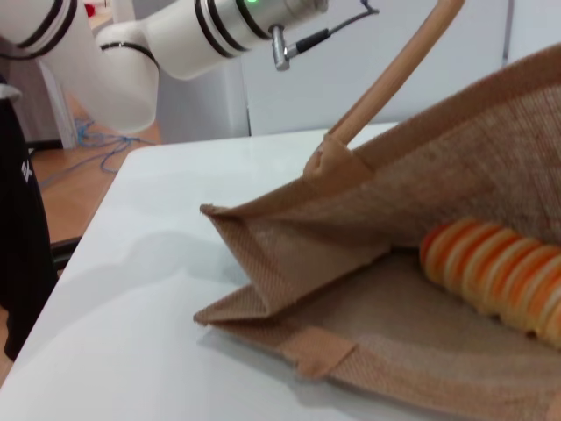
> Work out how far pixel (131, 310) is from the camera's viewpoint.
Pixel (131, 310) sits about 44.3 cm away.
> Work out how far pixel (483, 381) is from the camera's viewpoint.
Pixel (483, 381) sits about 33.9 cm away.
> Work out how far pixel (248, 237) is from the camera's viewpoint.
Pixel (248, 237) sits about 40.7 cm away.
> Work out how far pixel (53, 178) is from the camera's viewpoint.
Pixel (53, 178) sits about 268.1 cm away.
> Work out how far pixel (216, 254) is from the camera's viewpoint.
Pixel (216, 254) sits about 51.0 cm away.
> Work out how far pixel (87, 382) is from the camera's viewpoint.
Pixel (87, 382) sits about 37.1 cm away.
